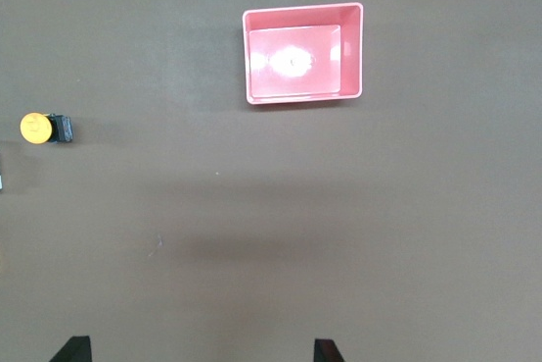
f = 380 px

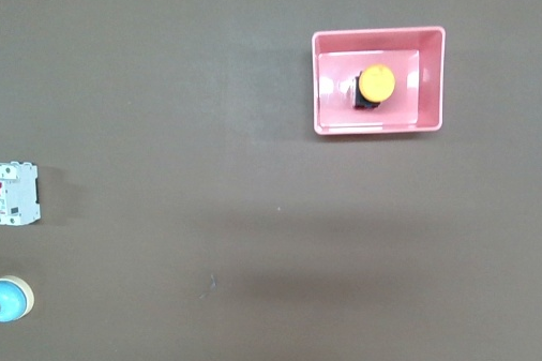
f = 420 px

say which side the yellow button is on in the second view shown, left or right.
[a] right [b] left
[a] right

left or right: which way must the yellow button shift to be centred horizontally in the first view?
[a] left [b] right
[b] right

